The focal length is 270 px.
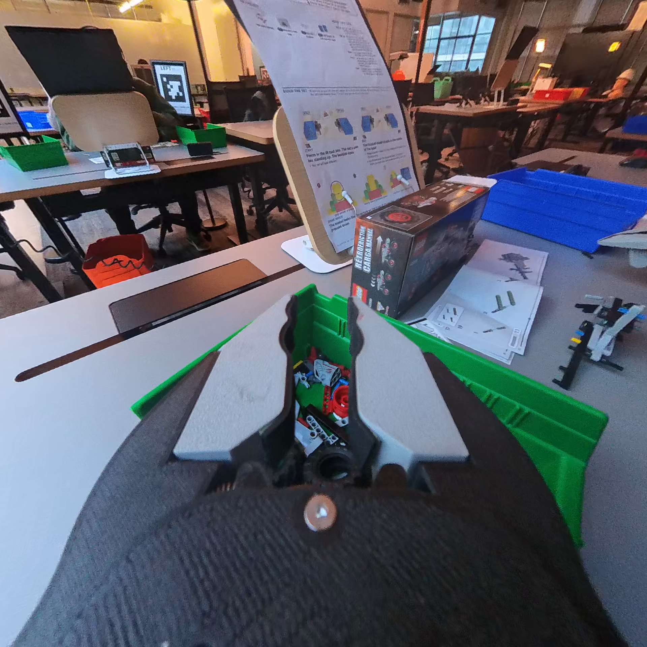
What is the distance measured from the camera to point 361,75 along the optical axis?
46.6cm

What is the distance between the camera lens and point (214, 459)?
6.3cm

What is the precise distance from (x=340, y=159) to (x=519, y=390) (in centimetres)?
40.5

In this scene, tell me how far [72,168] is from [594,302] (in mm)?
1997

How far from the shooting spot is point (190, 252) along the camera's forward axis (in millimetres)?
2126

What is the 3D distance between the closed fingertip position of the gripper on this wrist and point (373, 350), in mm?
65

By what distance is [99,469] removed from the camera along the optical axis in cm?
26.3

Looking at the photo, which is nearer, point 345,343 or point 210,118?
point 345,343

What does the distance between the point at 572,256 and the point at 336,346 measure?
593 mm

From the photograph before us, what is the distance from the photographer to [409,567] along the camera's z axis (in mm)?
43

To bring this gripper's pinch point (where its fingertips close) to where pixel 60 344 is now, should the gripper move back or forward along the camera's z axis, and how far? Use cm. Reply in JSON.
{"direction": "forward", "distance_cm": 23.5}

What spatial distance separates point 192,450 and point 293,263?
525 millimetres

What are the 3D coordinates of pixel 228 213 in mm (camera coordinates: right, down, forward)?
(-969, -1128, 2783)

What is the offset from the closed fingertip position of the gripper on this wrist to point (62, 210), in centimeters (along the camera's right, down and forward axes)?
(-121.1, -51.0, 110.9)

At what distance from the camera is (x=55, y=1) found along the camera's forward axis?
4.129 meters

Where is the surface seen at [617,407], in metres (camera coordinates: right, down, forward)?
(0.338, 0.097, 0.312)

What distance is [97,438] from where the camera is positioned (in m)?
0.286

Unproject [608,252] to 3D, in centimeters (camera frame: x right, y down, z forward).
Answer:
(62.3, -15.5, 59.5)

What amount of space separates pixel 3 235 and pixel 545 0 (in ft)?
27.591

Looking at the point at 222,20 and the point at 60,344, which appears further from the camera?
the point at 222,20

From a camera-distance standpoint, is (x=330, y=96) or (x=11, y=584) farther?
(x=330, y=96)

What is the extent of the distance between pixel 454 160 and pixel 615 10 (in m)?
4.246

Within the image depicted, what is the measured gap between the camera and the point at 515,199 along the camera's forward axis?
2.132 feet

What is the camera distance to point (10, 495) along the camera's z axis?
247 millimetres

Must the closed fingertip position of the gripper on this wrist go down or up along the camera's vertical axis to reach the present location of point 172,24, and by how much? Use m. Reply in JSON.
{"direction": "up", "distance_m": 4.806}

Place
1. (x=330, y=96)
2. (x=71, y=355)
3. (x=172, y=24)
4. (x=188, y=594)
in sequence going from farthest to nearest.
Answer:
(x=172, y=24)
(x=330, y=96)
(x=71, y=355)
(x=188, y=594)

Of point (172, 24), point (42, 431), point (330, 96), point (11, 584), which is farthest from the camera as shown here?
point (172, 24)
